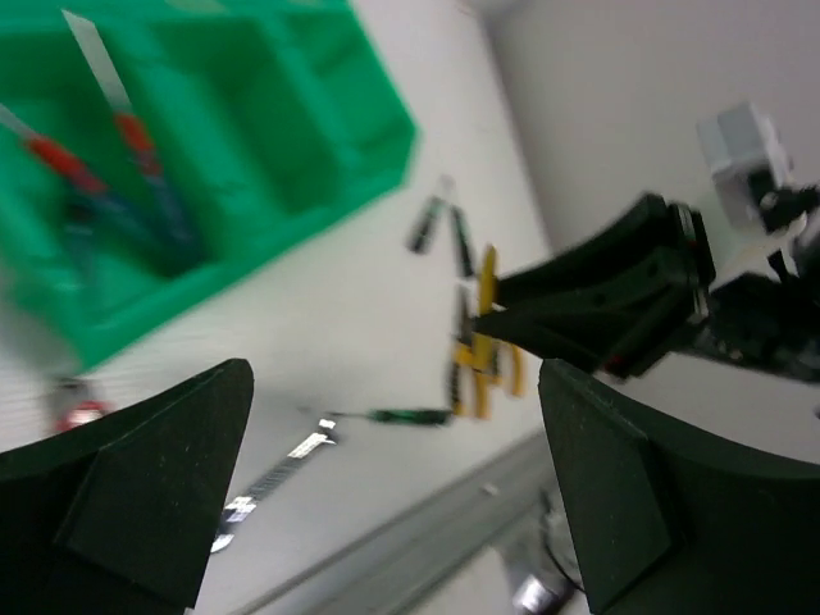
Question: If you ran np.fliplr on the photo, which side would the wrench at (244, 505) appear on, left or right?
Answer: Right

Question: If you scanned the image starting at its left edge, which would you reach last, the green-black screwdriver at (431, 417) or the wrench at (244, 505)?
Answer: The green-black screwdriver

